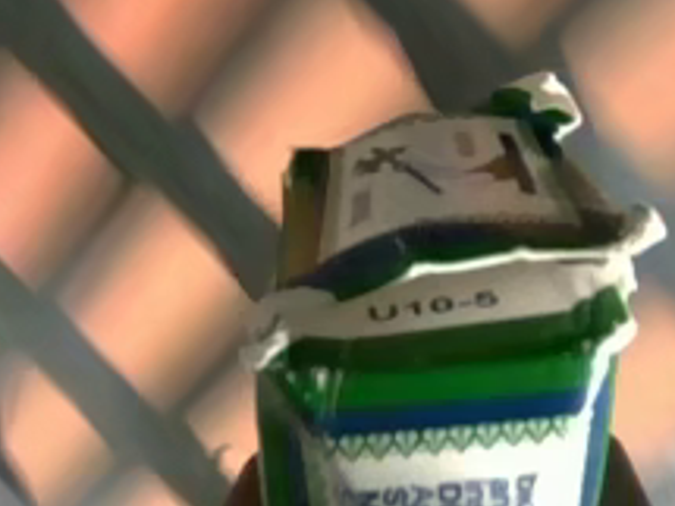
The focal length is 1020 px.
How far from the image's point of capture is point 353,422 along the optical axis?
0.205 feet

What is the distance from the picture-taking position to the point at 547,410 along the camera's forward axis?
0.207 feet

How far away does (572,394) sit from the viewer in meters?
0.063

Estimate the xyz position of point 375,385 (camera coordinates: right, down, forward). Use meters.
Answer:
(0.002, 0.007, 0.060)

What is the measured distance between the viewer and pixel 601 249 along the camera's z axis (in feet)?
0.211

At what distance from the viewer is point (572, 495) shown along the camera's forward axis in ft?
0.217

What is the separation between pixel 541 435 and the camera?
0.064 meters

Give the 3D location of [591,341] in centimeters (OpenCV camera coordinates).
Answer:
(1.6, 0.5, 6.2)

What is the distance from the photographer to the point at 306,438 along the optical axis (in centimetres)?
6.5

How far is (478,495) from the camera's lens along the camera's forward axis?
6.6 centimetres

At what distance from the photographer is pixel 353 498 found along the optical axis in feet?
0.218

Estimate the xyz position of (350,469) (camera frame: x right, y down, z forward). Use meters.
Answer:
(0.001, 0.013, 0.065)
